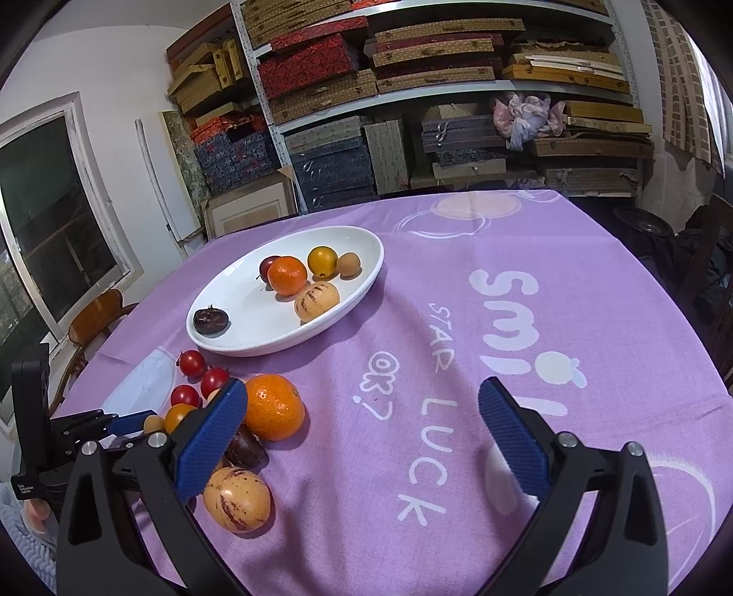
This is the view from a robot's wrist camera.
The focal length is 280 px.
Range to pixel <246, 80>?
~1.107 meters

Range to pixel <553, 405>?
~0.148 meters

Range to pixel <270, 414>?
~0.163 meters

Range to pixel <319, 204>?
~1.418 meters

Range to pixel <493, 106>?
~0.972 meters

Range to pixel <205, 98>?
~1.123 meters

